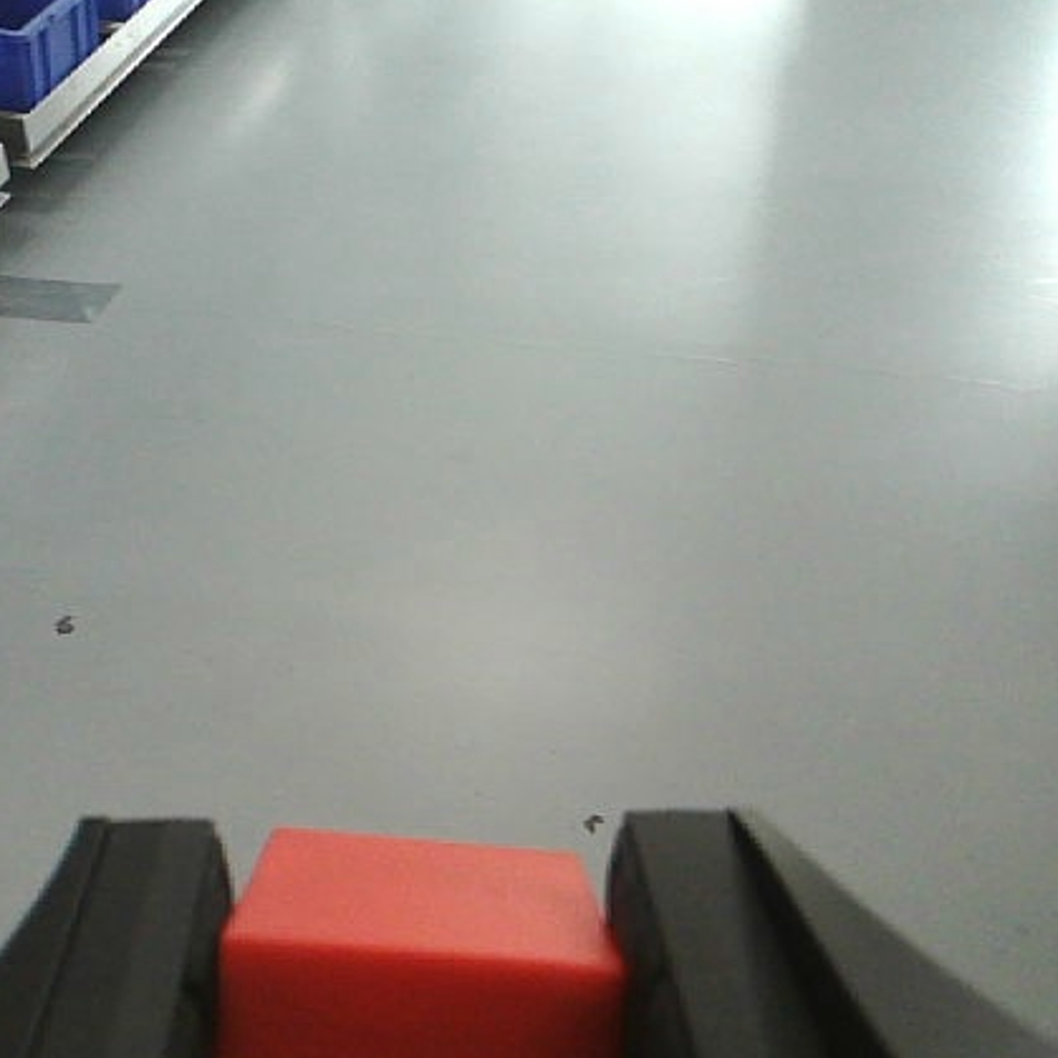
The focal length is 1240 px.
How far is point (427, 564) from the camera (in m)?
1.660
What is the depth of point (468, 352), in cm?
202.4
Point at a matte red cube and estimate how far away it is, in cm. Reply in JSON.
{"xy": [422, 1006], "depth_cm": 10.6}
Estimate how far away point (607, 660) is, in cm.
149.3
